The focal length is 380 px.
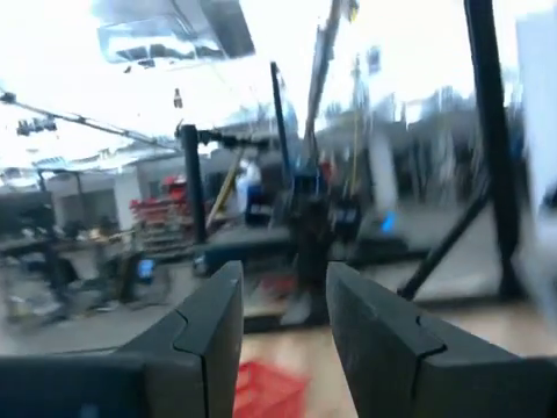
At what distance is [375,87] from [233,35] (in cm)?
153.1

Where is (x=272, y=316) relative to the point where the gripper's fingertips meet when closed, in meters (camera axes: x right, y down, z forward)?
(-0.015, 0.179, 0.586)

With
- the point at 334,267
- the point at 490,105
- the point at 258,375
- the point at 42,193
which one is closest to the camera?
the point at 334,267

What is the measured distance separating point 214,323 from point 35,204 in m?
4.266

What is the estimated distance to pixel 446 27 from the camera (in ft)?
8.445

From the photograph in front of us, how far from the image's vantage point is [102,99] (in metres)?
3.619

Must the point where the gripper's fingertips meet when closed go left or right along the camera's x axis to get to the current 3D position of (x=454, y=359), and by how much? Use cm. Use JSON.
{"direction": "right", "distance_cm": 2.4}

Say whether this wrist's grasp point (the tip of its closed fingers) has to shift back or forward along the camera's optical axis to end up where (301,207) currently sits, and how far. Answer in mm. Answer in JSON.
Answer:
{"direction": "forward", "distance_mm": 626}

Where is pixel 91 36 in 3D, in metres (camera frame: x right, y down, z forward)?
(-1.774, -1.632, 3.427)

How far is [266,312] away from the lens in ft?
2.332

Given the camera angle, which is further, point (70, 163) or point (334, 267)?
point (70, 163)

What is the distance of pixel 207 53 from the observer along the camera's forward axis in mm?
3562

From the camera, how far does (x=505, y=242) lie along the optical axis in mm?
699

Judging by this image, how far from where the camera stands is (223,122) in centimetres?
376.9

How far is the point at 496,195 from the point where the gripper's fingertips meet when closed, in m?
0.696

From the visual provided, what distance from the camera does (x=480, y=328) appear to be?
58.6 cm

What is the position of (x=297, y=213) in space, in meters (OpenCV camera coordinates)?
(0.036, 0.008, 0.741)

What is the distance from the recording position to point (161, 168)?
12.437ft

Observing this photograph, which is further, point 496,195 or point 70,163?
point 70,163

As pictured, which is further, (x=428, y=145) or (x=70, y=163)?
(x=70, y=163)

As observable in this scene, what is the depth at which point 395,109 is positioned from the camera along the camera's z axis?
274.4 centimetres

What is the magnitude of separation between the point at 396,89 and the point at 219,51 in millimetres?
1749

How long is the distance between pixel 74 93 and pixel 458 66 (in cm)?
336.7

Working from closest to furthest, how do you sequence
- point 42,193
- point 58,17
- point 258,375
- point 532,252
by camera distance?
1. point 258,375
2. point 532,252
3. point 58,17
4. point 42,193

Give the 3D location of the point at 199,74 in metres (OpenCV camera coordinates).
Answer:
(-0.786, -1.320, 3.660)

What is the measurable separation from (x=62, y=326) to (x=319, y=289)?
2746 mm

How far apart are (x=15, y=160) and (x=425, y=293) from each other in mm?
4194
